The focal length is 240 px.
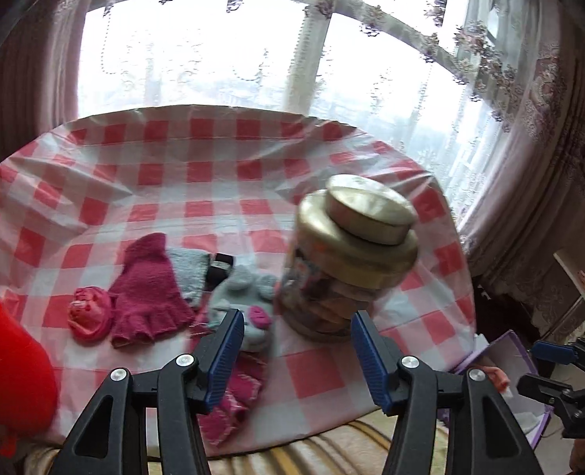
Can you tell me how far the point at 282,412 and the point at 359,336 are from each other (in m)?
0.171

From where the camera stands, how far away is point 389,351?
7.8 cm

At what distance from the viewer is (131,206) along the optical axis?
1.313ft

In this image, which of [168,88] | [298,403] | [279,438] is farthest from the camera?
[168,88]

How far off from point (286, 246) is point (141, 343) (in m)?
0.265

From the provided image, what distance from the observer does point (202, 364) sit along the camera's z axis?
0.071 m

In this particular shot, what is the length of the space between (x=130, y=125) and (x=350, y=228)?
0.549 meters

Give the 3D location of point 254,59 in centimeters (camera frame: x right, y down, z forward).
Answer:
(-9.8, -45.5, 48.6)

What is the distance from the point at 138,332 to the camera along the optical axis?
0.207 m

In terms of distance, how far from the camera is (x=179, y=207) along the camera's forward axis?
0.427m

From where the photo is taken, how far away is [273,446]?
0.553ft

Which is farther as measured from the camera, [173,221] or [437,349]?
[173,221]

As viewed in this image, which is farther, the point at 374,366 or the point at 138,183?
the point at 138,183

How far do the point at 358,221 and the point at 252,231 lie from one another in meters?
0.246

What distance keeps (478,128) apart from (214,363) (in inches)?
48.95

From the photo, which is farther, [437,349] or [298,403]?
[437,349]

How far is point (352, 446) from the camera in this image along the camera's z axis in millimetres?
148

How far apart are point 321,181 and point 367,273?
35.1cm

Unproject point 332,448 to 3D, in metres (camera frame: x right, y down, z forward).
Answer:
(0.035, 0.187, 0.151)

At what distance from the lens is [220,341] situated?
0.086 meters

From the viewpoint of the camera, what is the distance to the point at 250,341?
222mm

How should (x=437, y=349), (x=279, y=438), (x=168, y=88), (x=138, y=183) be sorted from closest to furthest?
(x=279, y=438) < (x=437, y=349) < (x=138, y=183) < (x=168, y=88)

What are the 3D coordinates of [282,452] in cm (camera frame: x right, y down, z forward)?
(-1.1, 19.7, 15.7)
